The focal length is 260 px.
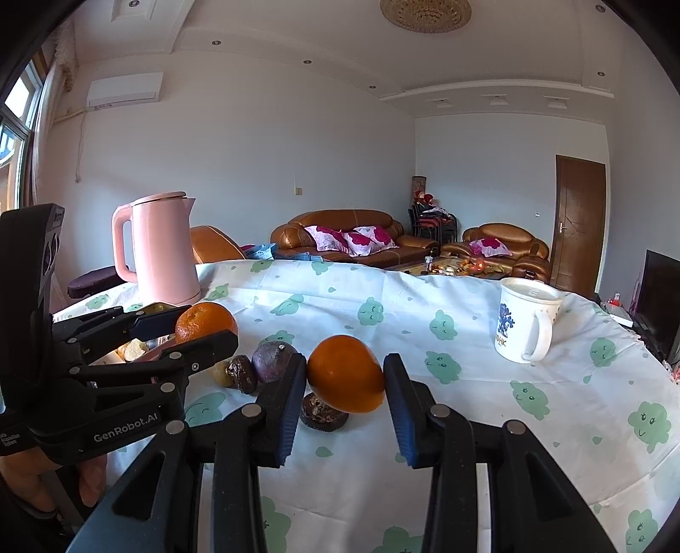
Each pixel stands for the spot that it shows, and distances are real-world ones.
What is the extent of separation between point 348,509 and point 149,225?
0.513 meters

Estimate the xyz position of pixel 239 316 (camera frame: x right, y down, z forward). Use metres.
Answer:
(-0.177, 0.040, 0.419)

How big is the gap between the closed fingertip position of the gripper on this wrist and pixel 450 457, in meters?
0.079

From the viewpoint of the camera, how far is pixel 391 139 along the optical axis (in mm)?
3786

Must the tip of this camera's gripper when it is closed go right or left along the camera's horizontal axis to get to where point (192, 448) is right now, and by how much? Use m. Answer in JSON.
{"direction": "left", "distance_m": 0.048}

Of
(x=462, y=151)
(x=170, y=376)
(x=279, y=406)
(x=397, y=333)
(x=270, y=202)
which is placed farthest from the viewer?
(x=462, y=151)

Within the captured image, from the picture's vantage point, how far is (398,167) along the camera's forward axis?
4.033m

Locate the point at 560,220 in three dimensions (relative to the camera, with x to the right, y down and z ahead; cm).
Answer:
(326.9, -109.4, 278.8)

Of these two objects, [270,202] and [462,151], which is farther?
[462,151]

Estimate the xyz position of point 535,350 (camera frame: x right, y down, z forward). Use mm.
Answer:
(225, 67, 240)

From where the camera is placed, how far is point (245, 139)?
2.308m

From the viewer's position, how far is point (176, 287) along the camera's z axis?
43.3 cm

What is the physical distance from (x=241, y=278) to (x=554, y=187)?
4.334 metres

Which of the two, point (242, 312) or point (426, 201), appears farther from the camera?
point (426, 201)

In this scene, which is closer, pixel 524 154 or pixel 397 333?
pixel 397 333

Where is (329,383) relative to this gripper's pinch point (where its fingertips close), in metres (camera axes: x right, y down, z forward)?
(-0.007, 0.003, -0.019)

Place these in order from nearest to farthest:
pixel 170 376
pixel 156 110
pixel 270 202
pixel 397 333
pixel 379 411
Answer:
pixel 170 376 < pixel 379 411 < pixel 397 333 < pixel 156 110 < pixel 270 202

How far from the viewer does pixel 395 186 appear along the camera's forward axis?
160.87 inches

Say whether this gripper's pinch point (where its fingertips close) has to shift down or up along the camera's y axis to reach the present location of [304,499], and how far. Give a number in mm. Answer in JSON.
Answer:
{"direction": "down", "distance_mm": 105}

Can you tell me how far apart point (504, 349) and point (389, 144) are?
14.275ft

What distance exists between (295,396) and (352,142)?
3.867 meters

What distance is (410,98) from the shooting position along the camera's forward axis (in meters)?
3.218

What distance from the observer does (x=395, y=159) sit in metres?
3.952

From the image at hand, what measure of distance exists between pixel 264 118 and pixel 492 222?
3581mm

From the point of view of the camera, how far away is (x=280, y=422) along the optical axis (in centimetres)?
7.4

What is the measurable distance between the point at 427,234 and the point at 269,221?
8.003 feet

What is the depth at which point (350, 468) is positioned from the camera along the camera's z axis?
0.165m
